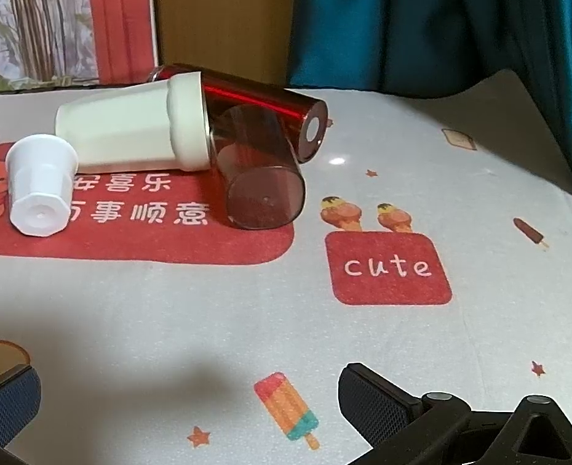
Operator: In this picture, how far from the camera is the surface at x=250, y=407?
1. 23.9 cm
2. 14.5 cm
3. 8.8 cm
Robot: 1. 23.9 cm
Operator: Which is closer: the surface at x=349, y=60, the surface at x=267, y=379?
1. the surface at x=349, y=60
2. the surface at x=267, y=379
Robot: 2. the surface at x=267, y=379
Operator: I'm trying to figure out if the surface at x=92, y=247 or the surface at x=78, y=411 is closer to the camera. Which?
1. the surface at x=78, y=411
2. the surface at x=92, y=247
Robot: 1. the surface at x=78, y=411
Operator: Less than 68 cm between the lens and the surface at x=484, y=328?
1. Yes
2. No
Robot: 1. Yes
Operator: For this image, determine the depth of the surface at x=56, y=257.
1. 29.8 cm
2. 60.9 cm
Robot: 1. 29.8 cm
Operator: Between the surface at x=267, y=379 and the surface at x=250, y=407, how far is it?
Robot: 2.1 cm
